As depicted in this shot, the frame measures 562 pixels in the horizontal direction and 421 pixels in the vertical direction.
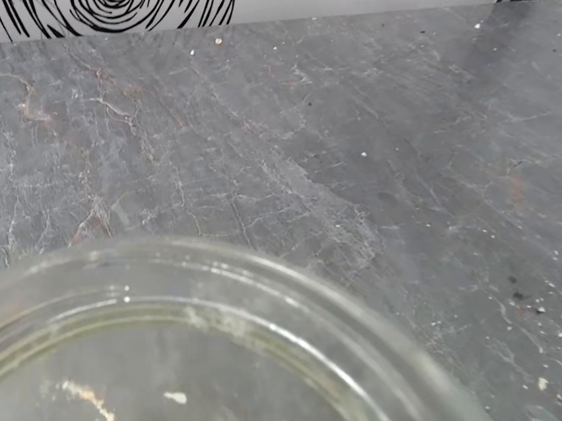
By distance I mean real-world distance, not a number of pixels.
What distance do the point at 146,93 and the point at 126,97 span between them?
0.060 ft

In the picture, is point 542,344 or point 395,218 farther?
point 395,218

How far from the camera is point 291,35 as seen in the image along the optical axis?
0.496 metres

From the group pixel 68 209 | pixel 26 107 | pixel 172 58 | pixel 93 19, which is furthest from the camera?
pixel 93 19

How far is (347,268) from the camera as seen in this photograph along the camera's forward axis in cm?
29.4

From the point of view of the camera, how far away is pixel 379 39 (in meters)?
0.519

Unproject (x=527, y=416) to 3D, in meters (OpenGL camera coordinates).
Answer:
(0.114, -0.095, -0.256)

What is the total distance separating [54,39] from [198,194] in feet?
0.813

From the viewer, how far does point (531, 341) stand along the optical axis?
0.290 metres

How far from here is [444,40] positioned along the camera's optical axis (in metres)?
0.538

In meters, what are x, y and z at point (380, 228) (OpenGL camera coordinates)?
(0.061, -0.011, -0.324)

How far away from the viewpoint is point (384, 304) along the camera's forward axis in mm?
282

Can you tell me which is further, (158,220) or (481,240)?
(481,240)

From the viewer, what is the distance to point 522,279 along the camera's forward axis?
12.64 inches

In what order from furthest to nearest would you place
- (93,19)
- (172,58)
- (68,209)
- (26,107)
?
(93,19) → (172,58) → (26,107) → (68,209)

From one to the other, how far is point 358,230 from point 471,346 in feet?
0.285

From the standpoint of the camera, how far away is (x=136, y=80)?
387mm

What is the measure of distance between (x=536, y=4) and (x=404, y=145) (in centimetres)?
36.6

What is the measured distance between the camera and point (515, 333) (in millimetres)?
291

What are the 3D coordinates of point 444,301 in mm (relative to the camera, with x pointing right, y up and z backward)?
(89, -50, -294)

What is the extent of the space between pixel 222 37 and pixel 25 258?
31.7cm
